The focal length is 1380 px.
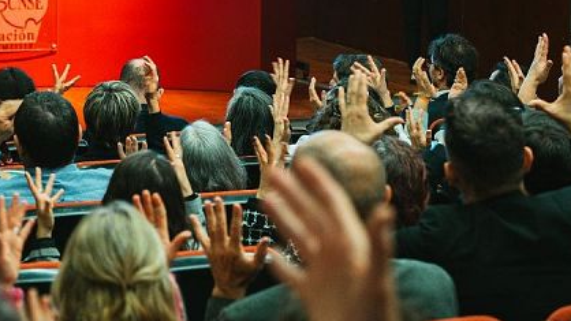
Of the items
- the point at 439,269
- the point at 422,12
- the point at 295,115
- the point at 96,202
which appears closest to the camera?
the point at 439,269

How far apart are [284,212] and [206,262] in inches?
75.0

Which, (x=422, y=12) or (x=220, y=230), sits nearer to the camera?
(x=220, y=230)

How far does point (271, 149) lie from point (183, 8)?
600 cm

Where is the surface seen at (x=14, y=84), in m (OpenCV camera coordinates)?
(-1.14, -0.32, 5.78)

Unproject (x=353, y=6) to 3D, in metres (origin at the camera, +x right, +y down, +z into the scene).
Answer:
(0.61, -1.39, 12.42)

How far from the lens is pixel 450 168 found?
10.2ft

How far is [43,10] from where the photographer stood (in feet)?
30.3

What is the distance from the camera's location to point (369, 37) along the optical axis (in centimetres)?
1213

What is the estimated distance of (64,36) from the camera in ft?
30.6

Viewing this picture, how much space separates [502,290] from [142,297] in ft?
2.83

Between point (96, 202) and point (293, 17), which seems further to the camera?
point (293, 17)

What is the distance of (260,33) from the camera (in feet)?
30.5

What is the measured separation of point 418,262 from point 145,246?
0.57 metres

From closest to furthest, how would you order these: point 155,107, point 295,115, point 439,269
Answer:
point 439,269
point 155,107
point 295,115

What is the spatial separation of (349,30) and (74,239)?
10.2 metres

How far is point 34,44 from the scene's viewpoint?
919cm

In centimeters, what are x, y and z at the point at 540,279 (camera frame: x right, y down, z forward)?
(54, 25, 296)

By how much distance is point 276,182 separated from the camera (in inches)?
49.4

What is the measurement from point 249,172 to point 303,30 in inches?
331

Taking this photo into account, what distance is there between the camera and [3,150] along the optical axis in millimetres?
5745

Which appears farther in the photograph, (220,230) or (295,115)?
(295,115)

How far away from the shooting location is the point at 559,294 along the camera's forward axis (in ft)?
9.73
